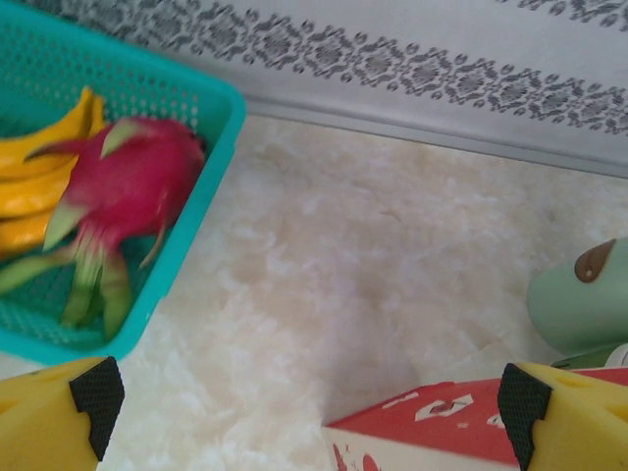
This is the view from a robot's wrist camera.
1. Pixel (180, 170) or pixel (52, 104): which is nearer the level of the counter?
Pixel (52, 104)
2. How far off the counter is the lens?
38 cm
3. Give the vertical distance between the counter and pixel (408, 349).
0 cm
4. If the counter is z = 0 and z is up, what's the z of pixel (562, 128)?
3 cm
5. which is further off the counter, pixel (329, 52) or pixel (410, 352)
Pixel (329, 52)
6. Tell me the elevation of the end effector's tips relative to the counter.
28 cm
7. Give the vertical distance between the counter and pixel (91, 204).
9 cm
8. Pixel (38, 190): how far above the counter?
4 cm
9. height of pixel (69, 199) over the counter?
9 cm
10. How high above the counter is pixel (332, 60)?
6 cm
